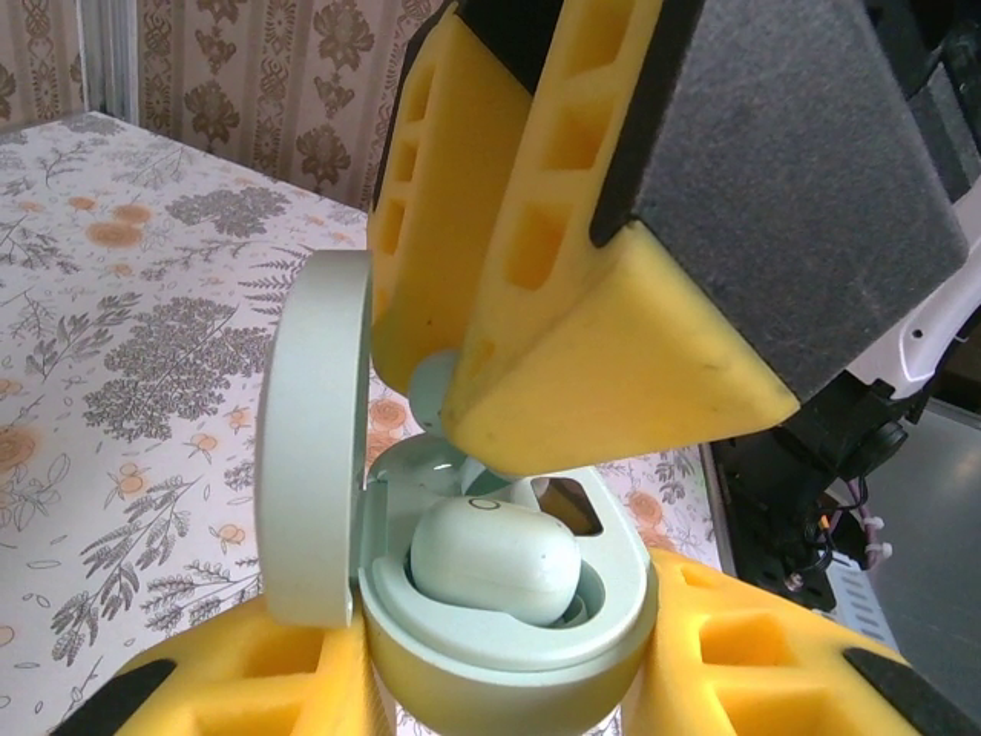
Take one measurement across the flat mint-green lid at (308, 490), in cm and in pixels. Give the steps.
Real span ≈ 4.2 cm
Endpoints: (302, 625), (319, 251)
Span in pixels = √((319 − 302)² + (625 − 251)²) = 374 px
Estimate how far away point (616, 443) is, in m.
0.073
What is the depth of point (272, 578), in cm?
6.1
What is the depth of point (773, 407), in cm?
6.7
